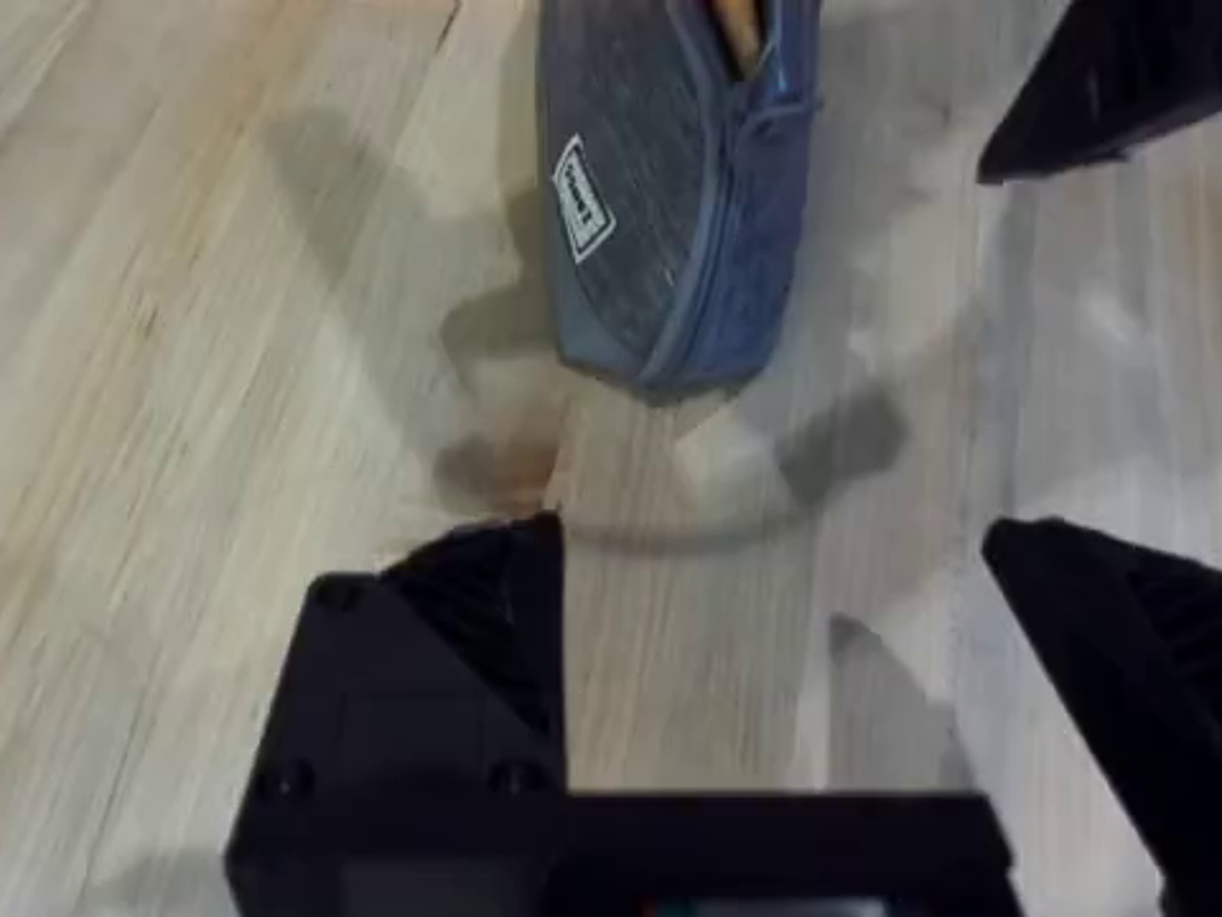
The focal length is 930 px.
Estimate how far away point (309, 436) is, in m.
0.305
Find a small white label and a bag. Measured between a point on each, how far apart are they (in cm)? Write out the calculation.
Small white label: pixel (589, 220), depth ≈ 29.6 cm
Bag: pixel (673, 138), depth ≈ 26.3 cm
Difference across the image ≈ 2.7 cm
Depth difference = 29.6 − 26.3 = 3.3 cm
Straight-line distance = √(difference across the image² + depth difference²) = √(2.7² + 3.3²) = 4.3 cm
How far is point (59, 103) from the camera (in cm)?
35.1
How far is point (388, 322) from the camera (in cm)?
32.5
